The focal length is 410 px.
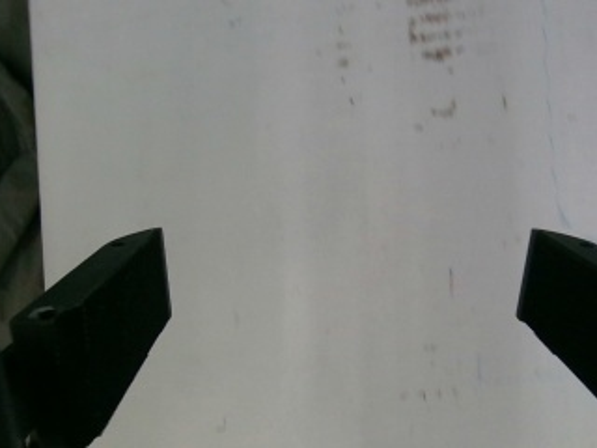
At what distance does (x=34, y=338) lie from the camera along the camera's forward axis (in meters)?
0.06

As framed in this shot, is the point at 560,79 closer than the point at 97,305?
No

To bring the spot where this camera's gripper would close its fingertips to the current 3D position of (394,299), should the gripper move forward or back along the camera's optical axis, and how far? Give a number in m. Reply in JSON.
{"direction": "forward", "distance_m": 0.119}

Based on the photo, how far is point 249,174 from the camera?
23.6cm

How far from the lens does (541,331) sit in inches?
3.62

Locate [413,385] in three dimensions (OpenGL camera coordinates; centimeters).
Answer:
(6.6, -9.2, -23.0)

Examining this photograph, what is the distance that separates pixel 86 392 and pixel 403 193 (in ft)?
0.64

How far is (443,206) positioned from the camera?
0.757 ft

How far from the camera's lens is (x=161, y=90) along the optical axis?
0.24 metres

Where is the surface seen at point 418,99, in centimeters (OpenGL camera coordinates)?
(7.0, 7.2, -23.3)

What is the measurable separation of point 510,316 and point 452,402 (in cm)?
5.9

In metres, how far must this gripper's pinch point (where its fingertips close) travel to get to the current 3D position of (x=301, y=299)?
0.13

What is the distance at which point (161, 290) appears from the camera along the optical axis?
0.10 metres

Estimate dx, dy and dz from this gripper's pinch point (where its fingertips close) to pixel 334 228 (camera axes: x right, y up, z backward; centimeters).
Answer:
(1.0, 0.4, -12.1)

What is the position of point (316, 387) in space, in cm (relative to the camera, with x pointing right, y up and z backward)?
(1.0, -9.4, -23.2)

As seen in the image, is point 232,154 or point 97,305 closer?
point 97,305

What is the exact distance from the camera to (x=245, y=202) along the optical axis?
0.773ft

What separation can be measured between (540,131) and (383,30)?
0.11m

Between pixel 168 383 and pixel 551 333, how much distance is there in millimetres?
209

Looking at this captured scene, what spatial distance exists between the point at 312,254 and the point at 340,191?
0.04m

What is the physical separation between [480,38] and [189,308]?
0.755ft

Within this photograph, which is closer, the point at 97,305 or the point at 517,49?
the point at 97,305

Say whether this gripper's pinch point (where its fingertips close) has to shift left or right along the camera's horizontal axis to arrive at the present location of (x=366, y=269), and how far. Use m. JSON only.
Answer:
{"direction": "right", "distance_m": 0.028}

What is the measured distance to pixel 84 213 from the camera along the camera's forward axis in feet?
0.79

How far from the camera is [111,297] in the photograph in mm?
75
